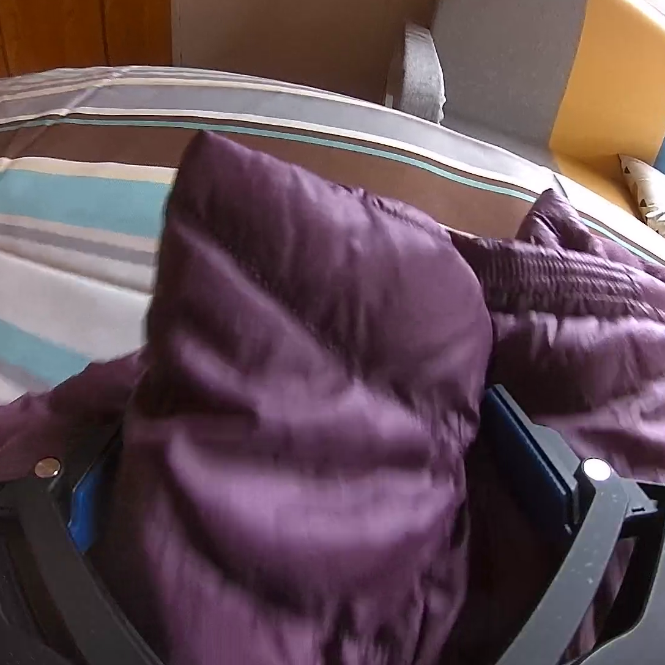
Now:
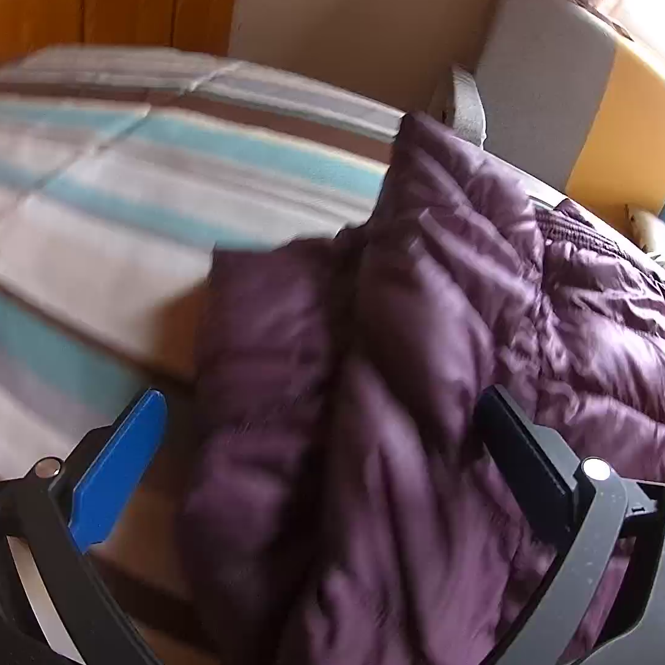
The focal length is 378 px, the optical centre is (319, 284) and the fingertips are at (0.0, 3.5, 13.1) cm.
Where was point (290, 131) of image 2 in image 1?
[143, 160]
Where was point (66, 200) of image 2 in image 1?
out of view
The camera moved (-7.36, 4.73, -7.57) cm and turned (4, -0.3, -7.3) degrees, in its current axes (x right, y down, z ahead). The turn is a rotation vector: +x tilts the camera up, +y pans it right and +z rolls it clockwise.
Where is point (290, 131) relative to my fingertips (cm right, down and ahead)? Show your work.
Same point in image 1: (143, 160)
Lens distortion: too large to triangulate
Estimated depth ≈ 29.5 cm
Right of the camera ≈ -2.4 cm
Down from the camera ≈ -12.7 cm
Offset = (right, down, depth) − fingertips = (-2.4, -12.7, 29.5) − (0.0, 3.5, 13.1) = (-2.4, -16.2, 16.4) cm
Between the fingers? no
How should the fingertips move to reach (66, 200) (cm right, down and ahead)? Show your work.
Same point in image 1: out of view, so can't triangulate
Estimated depth ≈ 19.9 cm
Right of the camera ≈ -16.3 cm
Down from the camera ≈ -5.4 cm
Offset = (right, down, depth) − fingertips = (-16.3, -5.4, 19.9) − (0.0, 3.5, 13.1) = (-16.3, -8.9, 6.8) cm
Between the fingers? no
